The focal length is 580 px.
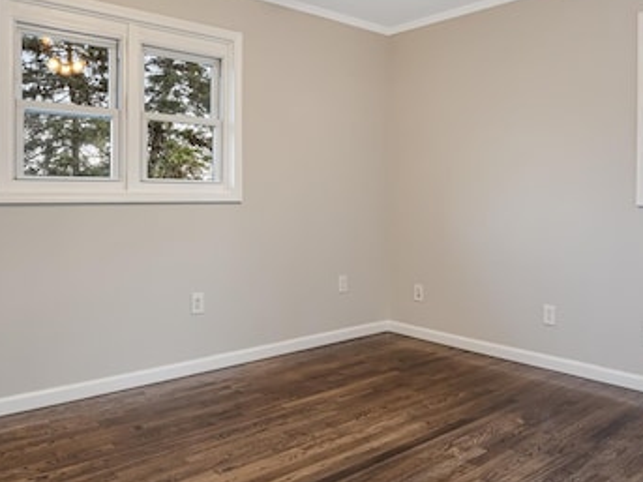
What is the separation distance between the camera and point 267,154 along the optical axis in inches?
164

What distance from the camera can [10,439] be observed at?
2875mm

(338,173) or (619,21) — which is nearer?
(619,21)

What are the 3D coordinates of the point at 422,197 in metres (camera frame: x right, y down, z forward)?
(0.83, -0.36, 4.70)

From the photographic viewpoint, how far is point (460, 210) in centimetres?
442

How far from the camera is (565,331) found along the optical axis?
383 cm

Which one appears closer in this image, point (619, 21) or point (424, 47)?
point (619, 21)

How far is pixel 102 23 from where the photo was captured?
336 cm

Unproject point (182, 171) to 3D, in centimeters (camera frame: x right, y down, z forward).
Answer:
(-92, -47, 385)

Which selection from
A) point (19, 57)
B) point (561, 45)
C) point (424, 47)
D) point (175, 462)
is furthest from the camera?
point (424, 47)

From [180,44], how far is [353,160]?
1.67m

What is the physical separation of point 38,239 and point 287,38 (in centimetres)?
220

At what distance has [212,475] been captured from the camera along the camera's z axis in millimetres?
2513

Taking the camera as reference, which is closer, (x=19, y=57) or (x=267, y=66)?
(x=19, y=57)

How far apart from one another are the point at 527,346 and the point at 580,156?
1344 millimetres

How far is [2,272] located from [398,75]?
3295 mm

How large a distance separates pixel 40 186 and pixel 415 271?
113 inches

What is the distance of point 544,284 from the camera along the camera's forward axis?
392cm

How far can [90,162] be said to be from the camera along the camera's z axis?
11.4ft

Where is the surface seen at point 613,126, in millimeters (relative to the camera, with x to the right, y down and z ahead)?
(1823, -717, 3494)

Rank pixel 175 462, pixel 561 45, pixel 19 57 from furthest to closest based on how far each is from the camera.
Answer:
pixel 561 45
pixel 19 57
pixel 175 462

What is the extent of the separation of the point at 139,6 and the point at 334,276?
7.88 ft

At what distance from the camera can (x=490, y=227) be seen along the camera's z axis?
4.23 m
